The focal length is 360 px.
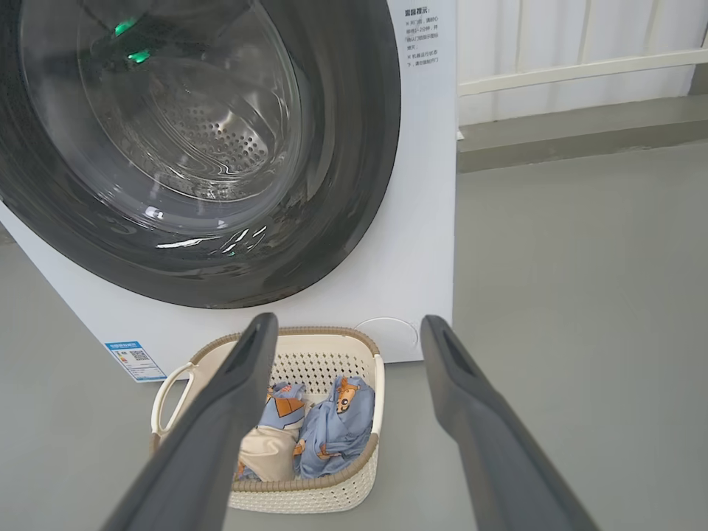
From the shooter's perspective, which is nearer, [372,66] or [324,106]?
[372,66]

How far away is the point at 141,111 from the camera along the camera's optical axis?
39.8 cm

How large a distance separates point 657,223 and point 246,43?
888 mm

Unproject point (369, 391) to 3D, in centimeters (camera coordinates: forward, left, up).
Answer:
(44.6, -1.9, -15.3)

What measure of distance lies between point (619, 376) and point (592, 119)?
36.98 inches

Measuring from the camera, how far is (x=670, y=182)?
0.92 meters

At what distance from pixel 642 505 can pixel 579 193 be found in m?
0.75

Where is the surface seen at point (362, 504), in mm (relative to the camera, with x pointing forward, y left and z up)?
(446, -10, -292)

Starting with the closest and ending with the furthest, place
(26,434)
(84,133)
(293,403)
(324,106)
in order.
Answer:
(324,106), (84,133), (293,403), (26,434)

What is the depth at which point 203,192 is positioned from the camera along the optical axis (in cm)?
45.3

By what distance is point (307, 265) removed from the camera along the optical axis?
0.42 meters

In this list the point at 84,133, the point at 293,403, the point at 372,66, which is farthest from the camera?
the point at 293,403

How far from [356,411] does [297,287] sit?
163 mm

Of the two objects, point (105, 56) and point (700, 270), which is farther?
point (700, 270)

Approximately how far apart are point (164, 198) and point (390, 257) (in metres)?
0.29

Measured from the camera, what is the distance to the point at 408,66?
33.7 centimetres

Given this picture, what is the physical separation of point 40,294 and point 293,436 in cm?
96.5

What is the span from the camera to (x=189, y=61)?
1.196 feet

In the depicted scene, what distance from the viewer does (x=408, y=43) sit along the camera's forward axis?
326 millimetres

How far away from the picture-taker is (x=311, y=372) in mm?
560

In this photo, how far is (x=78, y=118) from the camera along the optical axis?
1.261 feet

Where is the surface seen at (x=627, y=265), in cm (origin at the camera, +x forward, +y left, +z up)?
(71.0, -52.0, -0.1)

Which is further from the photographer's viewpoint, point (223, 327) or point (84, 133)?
point (223, 327)
